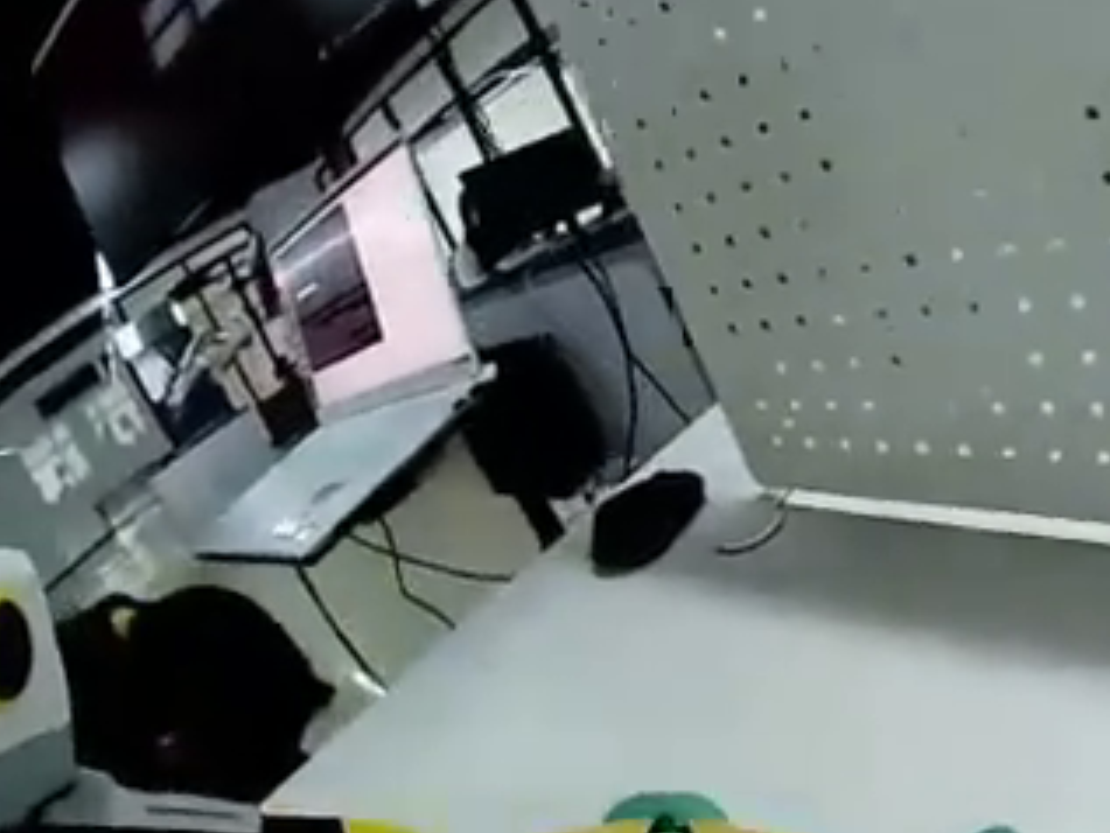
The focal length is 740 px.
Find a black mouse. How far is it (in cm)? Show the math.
Position in the image: (635, 526)
Edge pixels: (594, 548), (707, 491)
Apparent span = sqrt((707 - 594)^2 + (548 - 491)^2) = 127 px
Actual span: about 9.0 cm
Distance from the camera = focal length * actual span / apparent span = 740 * 9.0 / 127 = 52.4 cm
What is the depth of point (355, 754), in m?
0.438
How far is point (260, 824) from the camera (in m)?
0.159
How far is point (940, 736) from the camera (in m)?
0.278
